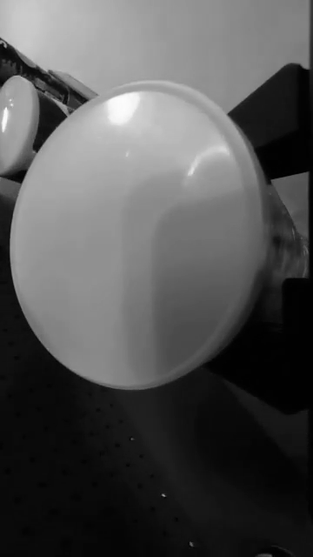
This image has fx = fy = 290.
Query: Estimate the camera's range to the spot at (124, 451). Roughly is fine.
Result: 35cm
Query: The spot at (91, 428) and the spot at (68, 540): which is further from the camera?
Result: the spot at (91, 428)
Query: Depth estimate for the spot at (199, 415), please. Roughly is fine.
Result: 33cm
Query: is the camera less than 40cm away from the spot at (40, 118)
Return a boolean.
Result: true
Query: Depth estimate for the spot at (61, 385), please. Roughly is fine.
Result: 38cm
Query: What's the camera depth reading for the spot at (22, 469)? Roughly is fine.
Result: 28cm
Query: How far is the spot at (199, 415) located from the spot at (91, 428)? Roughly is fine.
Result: 14cm
